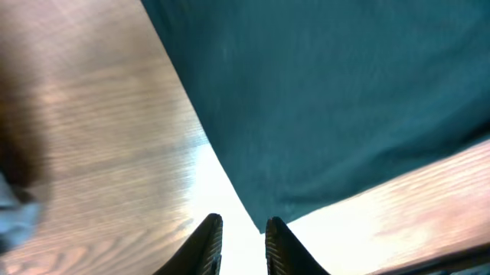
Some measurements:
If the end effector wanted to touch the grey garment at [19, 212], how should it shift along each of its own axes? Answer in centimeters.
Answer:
left: 21.0 centimeters, down: 9.1 centimeters and forward: 10.3 centimeters
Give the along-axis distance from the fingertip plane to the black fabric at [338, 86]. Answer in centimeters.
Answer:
roughly 14.9 centimeters
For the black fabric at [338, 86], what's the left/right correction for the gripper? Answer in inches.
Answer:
right: 3.3 inches
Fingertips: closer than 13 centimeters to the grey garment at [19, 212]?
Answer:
no
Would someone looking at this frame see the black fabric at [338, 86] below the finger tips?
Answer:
no
